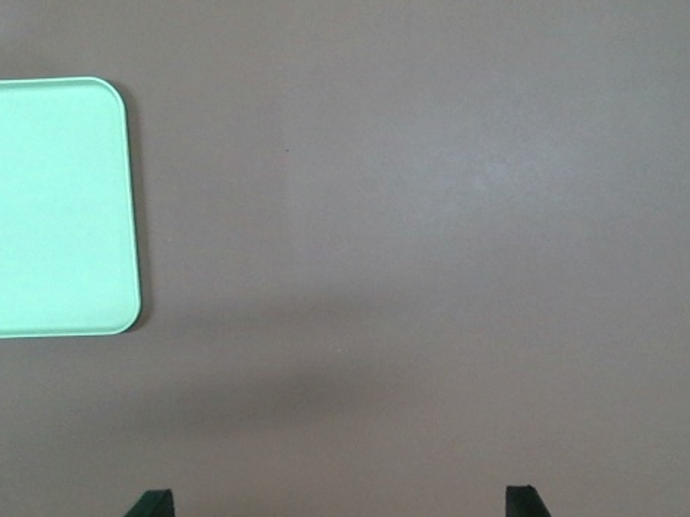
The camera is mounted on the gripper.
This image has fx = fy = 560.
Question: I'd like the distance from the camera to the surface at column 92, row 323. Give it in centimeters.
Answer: About 61.3 cm from the camera.

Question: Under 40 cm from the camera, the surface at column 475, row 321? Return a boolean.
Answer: False

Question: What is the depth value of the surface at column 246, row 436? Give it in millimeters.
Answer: That's 609 mm.

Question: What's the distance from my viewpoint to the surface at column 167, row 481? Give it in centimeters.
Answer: It's roughly 61.9 cm from the lens.

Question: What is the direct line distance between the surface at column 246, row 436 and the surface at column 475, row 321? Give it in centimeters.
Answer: Around 27.8 cm.

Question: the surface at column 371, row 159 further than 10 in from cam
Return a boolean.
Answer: True

